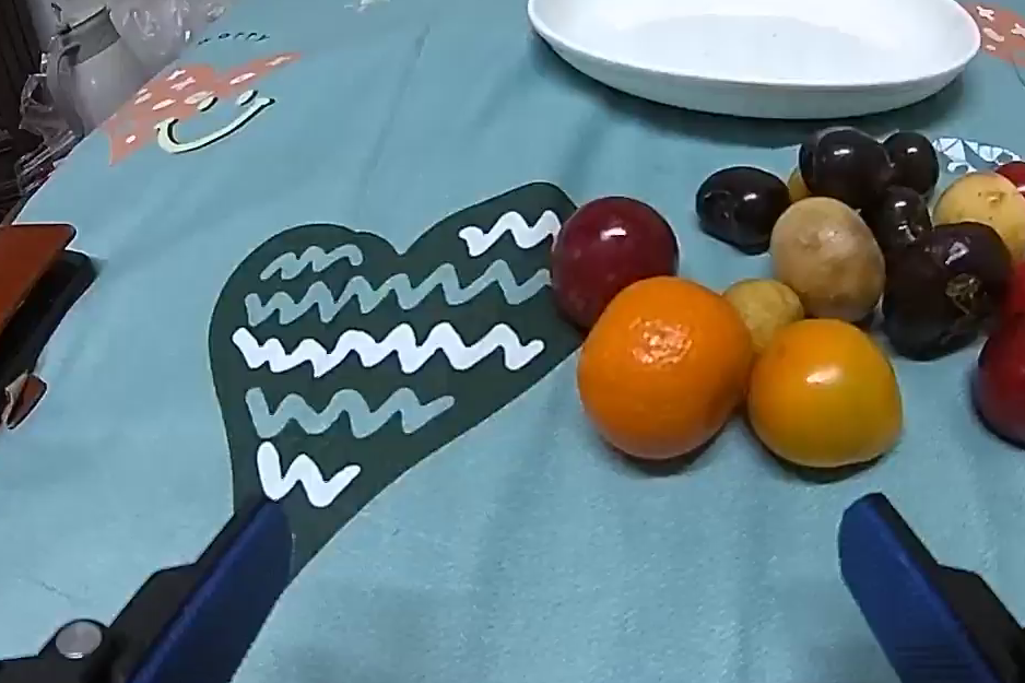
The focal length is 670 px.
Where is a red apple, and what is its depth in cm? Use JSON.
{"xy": [614, 242], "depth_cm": 19.5}
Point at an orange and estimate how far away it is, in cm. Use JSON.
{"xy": [662, 369], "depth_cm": 15.4}
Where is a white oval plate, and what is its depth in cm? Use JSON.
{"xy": [735, 30], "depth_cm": 37.1}
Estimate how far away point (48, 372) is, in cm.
22.1
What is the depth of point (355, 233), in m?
0.250
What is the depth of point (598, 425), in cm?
16.4
